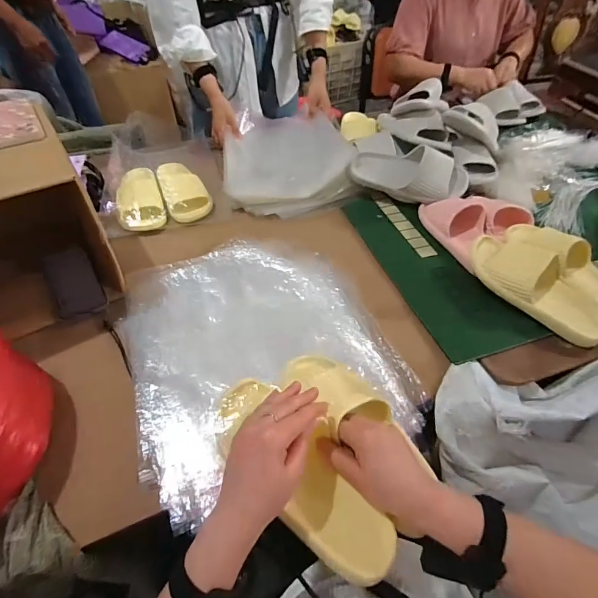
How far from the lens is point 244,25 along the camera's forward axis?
968 millimetres

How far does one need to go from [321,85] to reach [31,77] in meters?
1.245

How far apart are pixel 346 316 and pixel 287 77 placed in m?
0.926

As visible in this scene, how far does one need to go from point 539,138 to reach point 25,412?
1374 mm

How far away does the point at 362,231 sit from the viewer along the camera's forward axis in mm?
842

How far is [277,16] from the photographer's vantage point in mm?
1004

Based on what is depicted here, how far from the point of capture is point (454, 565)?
1.240ft

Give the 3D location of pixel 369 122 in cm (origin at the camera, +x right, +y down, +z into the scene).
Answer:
(21.3, -53.5, 109.7)

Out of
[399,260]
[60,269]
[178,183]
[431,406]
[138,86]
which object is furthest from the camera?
[138,86]

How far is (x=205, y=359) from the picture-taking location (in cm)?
58.0

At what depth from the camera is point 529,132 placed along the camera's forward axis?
106.7 cm

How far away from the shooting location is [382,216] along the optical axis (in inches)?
33.54

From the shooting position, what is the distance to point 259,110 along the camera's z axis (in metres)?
1.121

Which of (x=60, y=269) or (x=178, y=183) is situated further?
(x=178, y=183)

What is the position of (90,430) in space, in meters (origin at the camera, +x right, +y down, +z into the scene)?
(-0.344, 0.217, 0.598)

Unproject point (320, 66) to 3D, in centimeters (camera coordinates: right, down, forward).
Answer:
(6.2, -67.0, 104.3)

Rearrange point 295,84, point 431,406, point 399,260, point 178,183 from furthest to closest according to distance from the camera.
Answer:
1. point 295,84
2. point 178,183
3. point 399,260
4. point 431,406

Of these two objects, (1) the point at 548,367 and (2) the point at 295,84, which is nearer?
(1) the point at 548,367

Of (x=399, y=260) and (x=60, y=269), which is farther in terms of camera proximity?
(x=399, y=260)

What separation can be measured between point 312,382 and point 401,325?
23.6 centimetres

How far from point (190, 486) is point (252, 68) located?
42.50 inches

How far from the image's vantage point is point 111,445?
614 millimetres

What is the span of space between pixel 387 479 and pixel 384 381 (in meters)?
0.176
